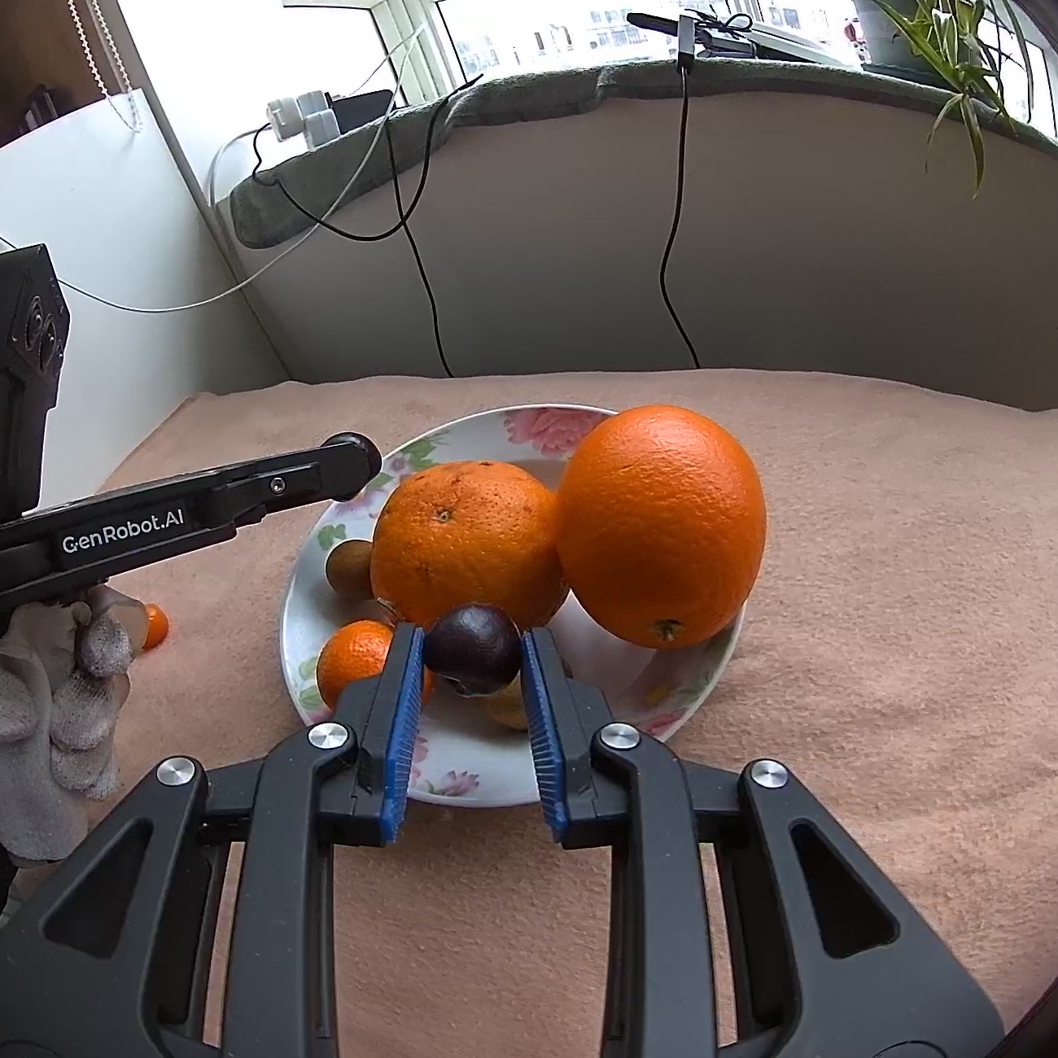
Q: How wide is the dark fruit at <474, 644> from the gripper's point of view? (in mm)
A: Looks like 23 millimeters.
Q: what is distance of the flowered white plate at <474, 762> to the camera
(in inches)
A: Its depth is about 5.5 inches.
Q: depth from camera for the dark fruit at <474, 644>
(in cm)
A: Approximately 11.4 centimeters.
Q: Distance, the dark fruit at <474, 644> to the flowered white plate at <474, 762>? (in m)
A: Close to 0.051 meters.
